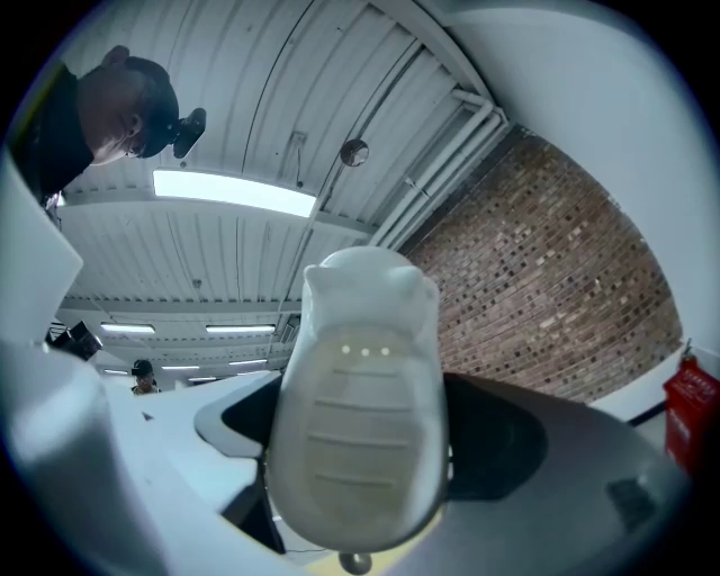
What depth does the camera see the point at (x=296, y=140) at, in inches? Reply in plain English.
The estimated depth of the point at (x=296, y=140) from the camera is 38.7 inches.
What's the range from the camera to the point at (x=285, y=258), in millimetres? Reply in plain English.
Measured from the camera, the point at (x=285, y=258) is 2033 millimetres away.
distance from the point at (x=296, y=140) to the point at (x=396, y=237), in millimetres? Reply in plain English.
The distance of the point at (x=296, y=140) from the point at (x=396, y=237) is about 1326 millimetres.
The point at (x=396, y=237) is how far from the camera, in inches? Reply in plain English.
The distance between the lens and the point at (x=396, y=237) is 71.1 inches.
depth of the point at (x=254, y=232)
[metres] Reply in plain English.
The distance between the lens and the point at (x=254, y=232) is 1.559 metres.
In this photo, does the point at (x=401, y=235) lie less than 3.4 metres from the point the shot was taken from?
Yes.
